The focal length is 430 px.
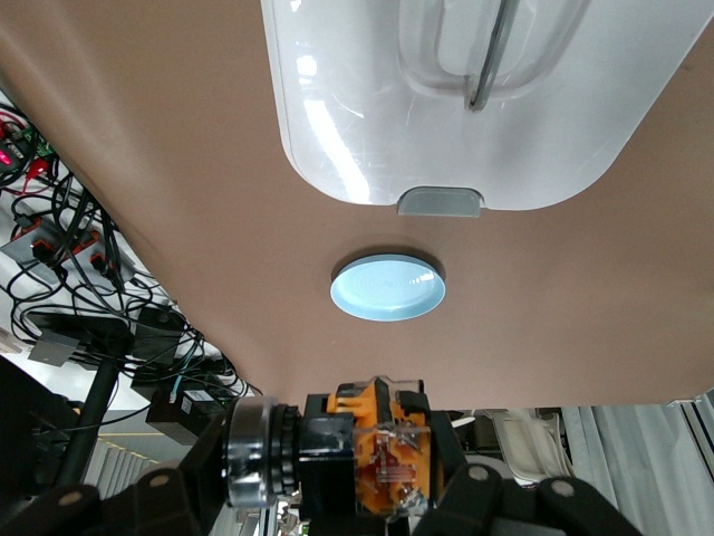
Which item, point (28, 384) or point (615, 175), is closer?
point (615, 175)

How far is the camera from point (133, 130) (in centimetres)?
46.4

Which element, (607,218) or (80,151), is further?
(607,218)

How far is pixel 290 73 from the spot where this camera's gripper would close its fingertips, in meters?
0.196

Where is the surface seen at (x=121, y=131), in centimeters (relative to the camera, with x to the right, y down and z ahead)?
(-25.9, -15.1, 46.6)

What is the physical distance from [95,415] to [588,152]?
924mm

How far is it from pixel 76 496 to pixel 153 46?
1.326ft

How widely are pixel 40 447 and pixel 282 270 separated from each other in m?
0.559

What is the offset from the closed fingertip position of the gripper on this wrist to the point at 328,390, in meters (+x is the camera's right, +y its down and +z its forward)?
(-0.068, 0.247, 0.936)

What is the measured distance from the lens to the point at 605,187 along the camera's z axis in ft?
1.690

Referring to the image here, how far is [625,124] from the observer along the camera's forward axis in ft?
0.890

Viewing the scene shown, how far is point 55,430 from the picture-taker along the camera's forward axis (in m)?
0.787

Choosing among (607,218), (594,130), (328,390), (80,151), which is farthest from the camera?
(328,390)

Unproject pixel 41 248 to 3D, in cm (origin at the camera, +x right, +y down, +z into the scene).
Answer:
(-45.4, -3.0, 61.1)

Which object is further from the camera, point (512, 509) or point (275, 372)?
point (275, 372)

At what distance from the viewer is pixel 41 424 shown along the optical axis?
0.776 meters

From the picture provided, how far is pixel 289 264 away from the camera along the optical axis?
0.661 m

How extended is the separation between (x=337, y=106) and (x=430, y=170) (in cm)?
8.1

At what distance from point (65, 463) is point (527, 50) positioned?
957 millimetres

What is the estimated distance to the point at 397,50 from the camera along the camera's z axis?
240 millimetres

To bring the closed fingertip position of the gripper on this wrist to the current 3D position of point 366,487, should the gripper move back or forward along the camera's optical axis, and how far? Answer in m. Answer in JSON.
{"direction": "back", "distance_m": 0.029}

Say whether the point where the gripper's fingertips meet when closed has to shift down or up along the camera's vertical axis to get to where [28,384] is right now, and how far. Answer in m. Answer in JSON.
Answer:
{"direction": "down", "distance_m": 0.147}

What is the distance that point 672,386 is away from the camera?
1.042 m

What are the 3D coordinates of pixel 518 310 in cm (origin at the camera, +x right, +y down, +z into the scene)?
(27.8, 7.2, 75.6)

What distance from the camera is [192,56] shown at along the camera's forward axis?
397 millimetres

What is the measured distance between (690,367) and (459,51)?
1034 mm

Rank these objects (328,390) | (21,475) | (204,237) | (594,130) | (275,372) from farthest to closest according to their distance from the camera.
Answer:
(328,390), (275,372), (21,475), (204,237), (594,130)
